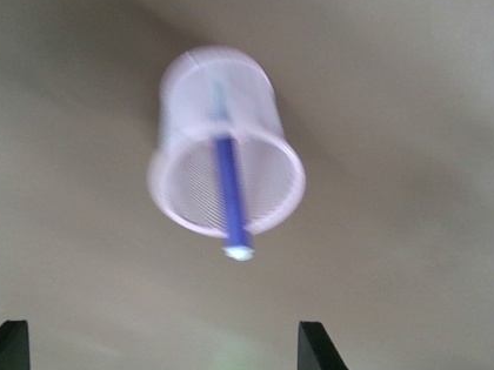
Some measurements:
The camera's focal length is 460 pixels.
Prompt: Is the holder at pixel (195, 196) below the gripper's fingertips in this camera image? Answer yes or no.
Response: No

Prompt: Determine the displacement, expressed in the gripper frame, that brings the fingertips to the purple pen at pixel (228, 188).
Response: Right: 3.5 cm / up: 2.8 cm / forward: 15.5 cm

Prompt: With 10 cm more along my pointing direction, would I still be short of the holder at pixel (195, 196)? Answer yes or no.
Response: Yes

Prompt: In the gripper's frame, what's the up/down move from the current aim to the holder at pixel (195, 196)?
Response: Up: 2.3 cm

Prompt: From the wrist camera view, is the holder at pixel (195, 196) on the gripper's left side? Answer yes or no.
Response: No

